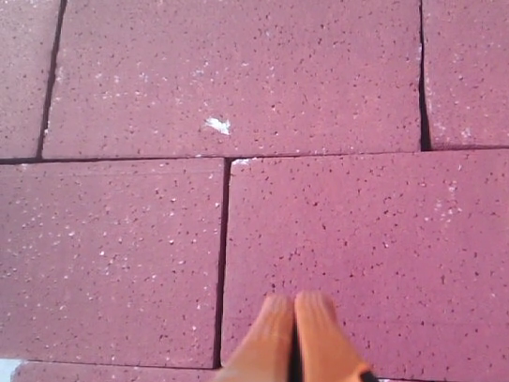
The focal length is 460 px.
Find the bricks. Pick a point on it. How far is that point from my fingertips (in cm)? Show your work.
Where the fingertips would meet: at (296, 328), depth ≈ 12.0 cm
Bricks: at (412, 252), depth ≈ 24.3 cm
Forward = object depth - fingertip depth = 24.3 - 12.0 = 12.3 cm
Right of the fingertips ≈ 6.1 cm
Down from the fingertips ≈ -0.7 cm
Distance = sqrt(forward^2 + right^2 + down^2) = sqrt(12.3^2 + 6.1^2 + (-0.7)^2) = 13.7 cm
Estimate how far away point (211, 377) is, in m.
0.248
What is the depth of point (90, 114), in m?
0.298
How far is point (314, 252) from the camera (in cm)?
25.3
